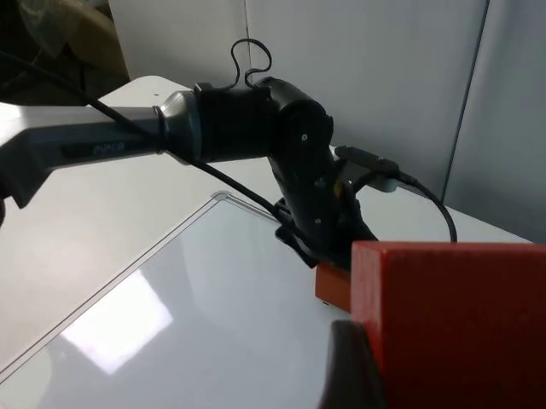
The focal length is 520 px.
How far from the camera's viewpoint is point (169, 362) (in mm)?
561

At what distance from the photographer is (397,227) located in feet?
2.326

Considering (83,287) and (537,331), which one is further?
(83,287)

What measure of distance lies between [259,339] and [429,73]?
1.378 ft

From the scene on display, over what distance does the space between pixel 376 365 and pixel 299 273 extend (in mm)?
552

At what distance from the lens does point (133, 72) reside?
1.224 metres

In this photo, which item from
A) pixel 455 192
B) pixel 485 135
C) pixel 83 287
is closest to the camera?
pixel 83 287

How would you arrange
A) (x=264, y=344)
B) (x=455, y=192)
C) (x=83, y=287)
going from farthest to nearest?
(x=455, y=192), (x=83, y=287), (x=264, y=344)

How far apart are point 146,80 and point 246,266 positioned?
54.8 centimetres

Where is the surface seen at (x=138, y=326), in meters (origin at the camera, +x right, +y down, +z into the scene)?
(-0.153, 0.123, 0.598)

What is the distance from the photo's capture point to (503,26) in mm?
605

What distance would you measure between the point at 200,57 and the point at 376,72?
15.81 inches

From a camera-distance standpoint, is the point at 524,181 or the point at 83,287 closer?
the point at 83,287

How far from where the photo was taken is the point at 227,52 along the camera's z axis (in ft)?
3.134

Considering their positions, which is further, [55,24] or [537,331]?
[55,24]

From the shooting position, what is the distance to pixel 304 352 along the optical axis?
0.563 metres

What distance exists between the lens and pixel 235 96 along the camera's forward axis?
0.381 m

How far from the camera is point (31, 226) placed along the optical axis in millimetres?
733

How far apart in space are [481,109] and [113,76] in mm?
1668

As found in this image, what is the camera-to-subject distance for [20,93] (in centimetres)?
241.6

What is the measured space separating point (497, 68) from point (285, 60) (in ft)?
1.154

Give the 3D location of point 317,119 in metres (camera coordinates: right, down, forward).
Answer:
(0.036, -0.078, 0.406)

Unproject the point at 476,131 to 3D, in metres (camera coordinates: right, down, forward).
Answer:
(0.275, -0.119, 0.707)
